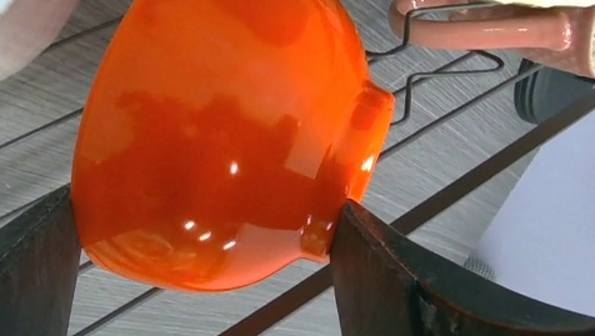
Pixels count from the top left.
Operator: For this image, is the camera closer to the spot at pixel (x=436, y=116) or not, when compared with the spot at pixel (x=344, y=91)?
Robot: no
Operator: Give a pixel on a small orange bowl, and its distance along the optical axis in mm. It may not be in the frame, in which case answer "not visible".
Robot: (x=220, y=115), 115 mm
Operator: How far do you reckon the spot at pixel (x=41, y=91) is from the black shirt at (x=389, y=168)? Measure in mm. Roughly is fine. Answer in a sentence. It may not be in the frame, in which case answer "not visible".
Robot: not visible
